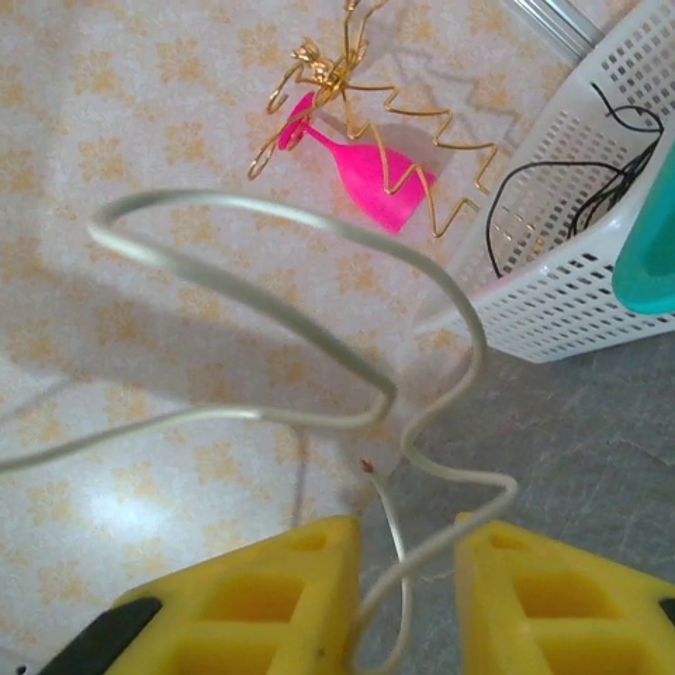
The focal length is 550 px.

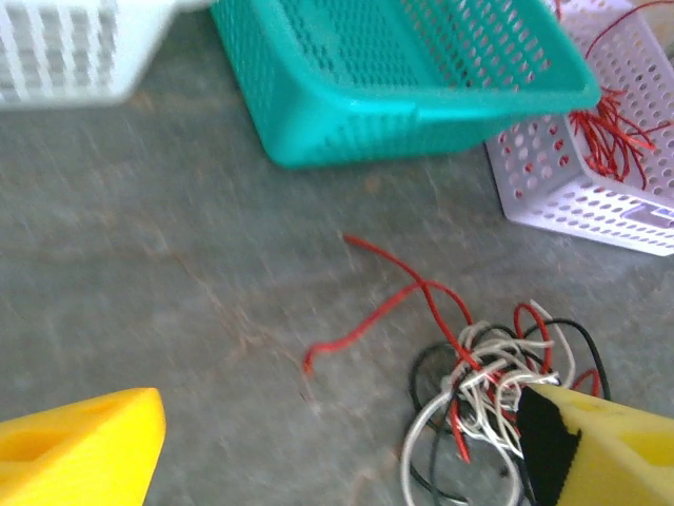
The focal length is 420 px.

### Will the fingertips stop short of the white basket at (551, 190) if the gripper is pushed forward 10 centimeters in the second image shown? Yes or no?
yes

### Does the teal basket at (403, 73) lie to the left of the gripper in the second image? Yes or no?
no

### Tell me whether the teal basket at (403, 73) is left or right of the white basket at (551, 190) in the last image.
left

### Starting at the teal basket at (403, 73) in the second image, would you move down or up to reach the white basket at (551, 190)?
down

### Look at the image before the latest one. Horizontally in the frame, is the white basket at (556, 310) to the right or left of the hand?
right

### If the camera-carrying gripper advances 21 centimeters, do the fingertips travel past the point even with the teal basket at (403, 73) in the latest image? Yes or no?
no

